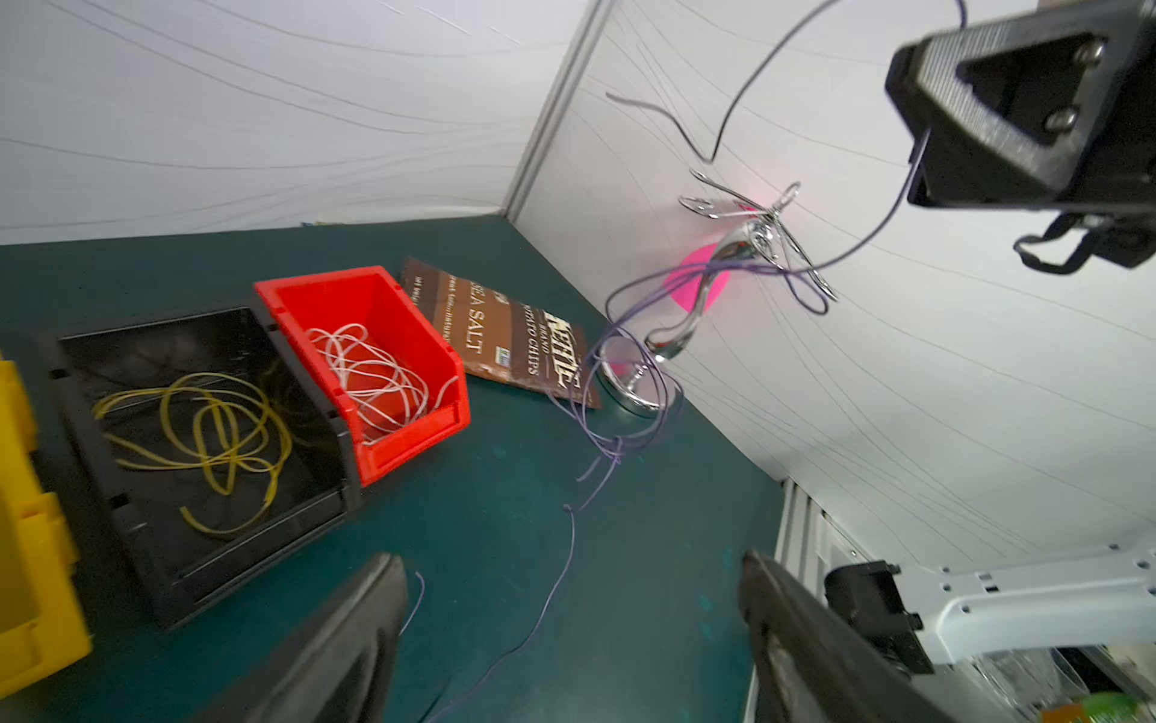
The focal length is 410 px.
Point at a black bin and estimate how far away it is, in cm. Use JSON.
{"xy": [250, 550], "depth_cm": 25.8}
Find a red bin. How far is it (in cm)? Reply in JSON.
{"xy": [413, 450], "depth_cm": 36.3}
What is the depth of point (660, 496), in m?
0.526
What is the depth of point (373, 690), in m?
0.083
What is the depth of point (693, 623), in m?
0.427
